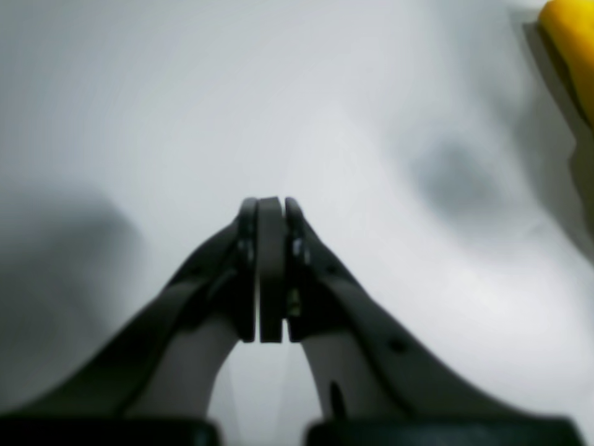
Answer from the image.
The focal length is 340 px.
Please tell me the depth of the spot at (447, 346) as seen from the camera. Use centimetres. Roughly 19.4 cm
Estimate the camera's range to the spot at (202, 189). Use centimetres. Roughly 20.6 cm
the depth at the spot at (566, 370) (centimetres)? Roughly 19.5 cm
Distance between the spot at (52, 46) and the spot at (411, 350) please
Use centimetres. Roughly 28.3 cm
